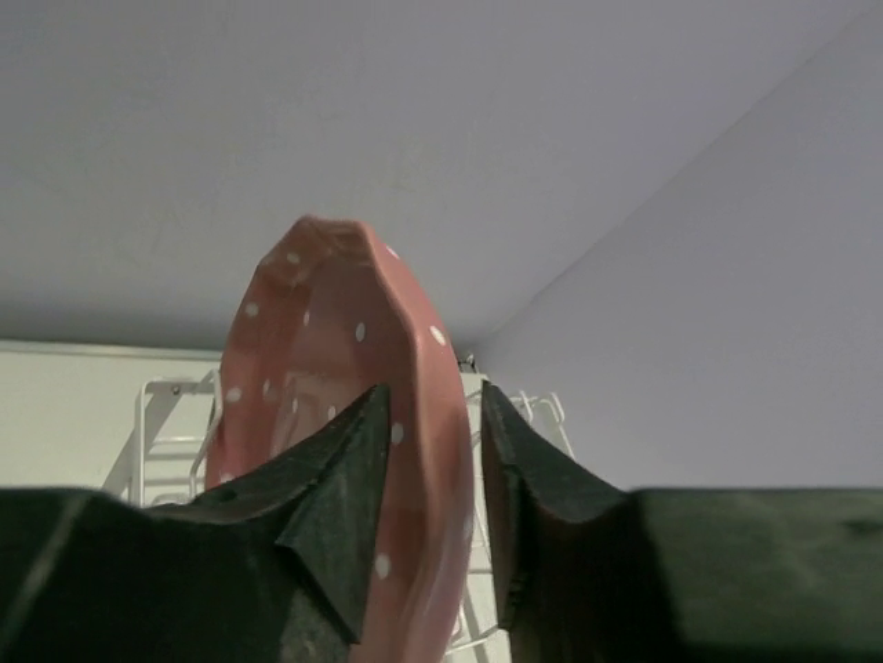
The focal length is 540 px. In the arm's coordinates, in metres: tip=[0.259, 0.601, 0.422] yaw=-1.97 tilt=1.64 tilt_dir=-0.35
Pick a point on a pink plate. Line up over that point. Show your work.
Pink plate: pixel (335, 321)
Where the gripper would land: (433, 396)
Gap right in the image ≈ -0.017 m
Gap up in the image ≈ 0.056 m
Image right, in the arm's axes = (cos(yaw), sin(yaw)) = (cos(-1.97), sin(-1.97)) = (-0.389, -0.921)
Image up, in the arm's axes = (-sin(yaw), cos(yaw)) = (0.921, -0.389)
Move = gap right * image right + gap up * image up = -0.017 * (-0.389, -0.921) + 0.056 * (0.921, -0.389) = (0.058, -0.006) m
New position = tip + move = (0.259, 0.601) + (0.058, -0.006) = (0.317, 0.595) m
Distance to move = sqrt(0.058^2 + (-0.006)^2) = 0.058 m
Lined up already (within 0.02 m)? 0.058 >= 0.02, so no
